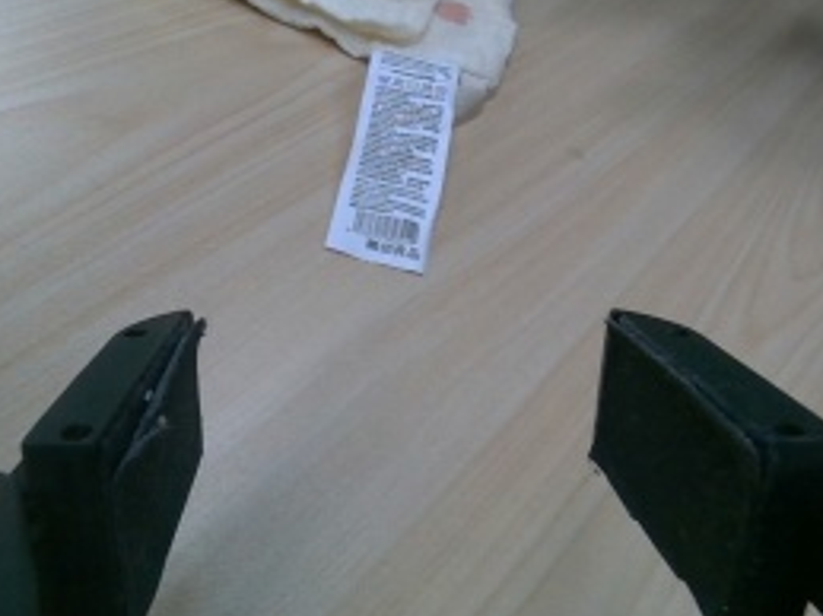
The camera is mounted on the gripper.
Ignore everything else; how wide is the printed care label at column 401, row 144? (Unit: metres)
0.027m
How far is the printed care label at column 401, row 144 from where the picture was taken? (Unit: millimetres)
211mm
